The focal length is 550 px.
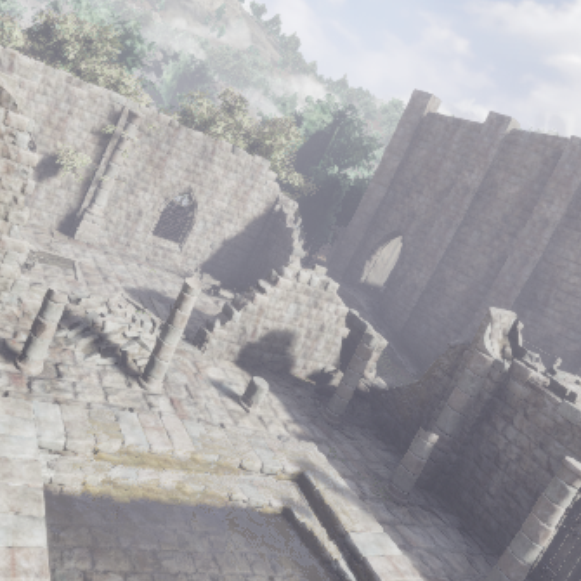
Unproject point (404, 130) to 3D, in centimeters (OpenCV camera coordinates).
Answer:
(670, -968, 3344)

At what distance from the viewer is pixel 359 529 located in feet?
46.4

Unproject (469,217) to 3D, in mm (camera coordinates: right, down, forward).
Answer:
(9401, -4101, 31081)

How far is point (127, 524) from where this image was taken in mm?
11313

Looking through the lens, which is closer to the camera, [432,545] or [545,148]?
[432,545]

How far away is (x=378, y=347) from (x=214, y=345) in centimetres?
716

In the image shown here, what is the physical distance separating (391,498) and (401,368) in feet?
44.2

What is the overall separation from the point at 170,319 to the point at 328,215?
74.9 ft

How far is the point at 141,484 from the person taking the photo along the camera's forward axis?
41.1 feet

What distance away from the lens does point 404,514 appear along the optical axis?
1674 centimetres

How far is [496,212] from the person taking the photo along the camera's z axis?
30.2 m

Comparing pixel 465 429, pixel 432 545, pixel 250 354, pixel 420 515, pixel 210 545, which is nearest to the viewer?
pixel 210 545

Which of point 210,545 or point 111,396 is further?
point 111,396

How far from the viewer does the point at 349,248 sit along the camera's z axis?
115ft

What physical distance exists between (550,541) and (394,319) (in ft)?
55.3

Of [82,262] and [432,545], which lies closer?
[432,545]

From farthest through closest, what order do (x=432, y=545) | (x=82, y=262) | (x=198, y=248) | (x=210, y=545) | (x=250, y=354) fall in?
1. (x=198, y=248)
2. (x=82, y=262)
3. (x=250, y=354)
4. (x=432, y=545)
5. (x=210, y=545)

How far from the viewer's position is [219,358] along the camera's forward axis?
20144mm

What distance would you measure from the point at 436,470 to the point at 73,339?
1184cm

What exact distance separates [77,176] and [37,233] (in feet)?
10.5

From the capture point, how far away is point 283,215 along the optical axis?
2930cm

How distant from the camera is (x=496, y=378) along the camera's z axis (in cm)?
1808

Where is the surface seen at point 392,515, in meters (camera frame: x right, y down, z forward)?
(2.61, 5.93, 16.29)
